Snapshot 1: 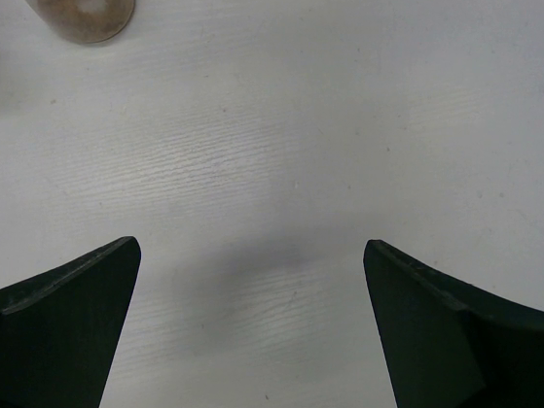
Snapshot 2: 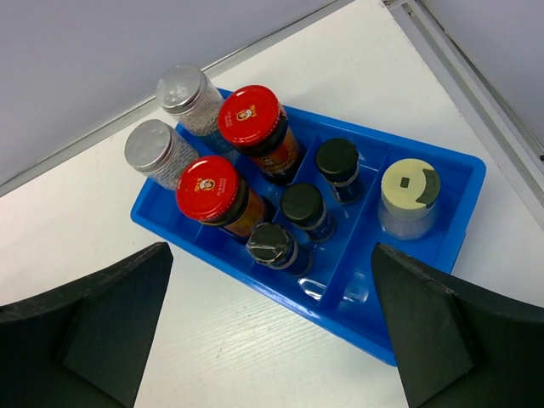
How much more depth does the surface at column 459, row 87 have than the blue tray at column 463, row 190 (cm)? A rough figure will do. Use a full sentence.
The depth of the surface at column 459, row 87 exceeds that of the blue tray at column 463, row 190 by 11 centimetres.

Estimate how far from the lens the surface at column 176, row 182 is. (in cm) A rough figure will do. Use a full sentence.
The camera sees the surface at column 176, row 182 at a depth of 37 centimetres.

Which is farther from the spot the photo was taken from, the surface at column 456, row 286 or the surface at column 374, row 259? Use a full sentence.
Ranking the surface at column 456, row 286 and the surface at column 374, row 259 by depth, the farther comes out as the surface at column 374, row 259.

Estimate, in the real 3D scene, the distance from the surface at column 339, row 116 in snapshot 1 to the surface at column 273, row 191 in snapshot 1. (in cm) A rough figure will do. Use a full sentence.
The vector from the surface at column 339, row 116 in snapshot 1 to the surface at column 273, row 191 in snapshot 1 has a length of 7 centimetres.

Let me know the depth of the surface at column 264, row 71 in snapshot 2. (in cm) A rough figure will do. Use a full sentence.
The range from the camera to the surface at column 264, row 71 in snapshot 2 is 52 centimetres.

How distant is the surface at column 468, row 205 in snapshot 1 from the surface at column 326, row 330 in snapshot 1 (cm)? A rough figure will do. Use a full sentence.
The vector from the surface at column 326, row 330 in snapshot 1 to the surface at column 468, row 205 in snapshot 1 has a length of 14 centimetres.

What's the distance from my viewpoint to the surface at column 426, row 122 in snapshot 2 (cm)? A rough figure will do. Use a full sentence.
Measured from the camera, the surface at column 426, row 122 in snapshot 2 is 41 centimetres away.

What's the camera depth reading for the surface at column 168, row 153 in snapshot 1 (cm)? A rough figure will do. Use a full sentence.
As far as I can tell, the surface at column 168, row 153 in snapshot 1 is 25 centimetres from the camera.

